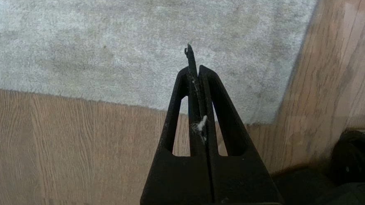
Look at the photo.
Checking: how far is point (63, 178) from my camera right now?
0.609 m
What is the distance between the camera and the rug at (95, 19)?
0.441 m
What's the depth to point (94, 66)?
0.479 m
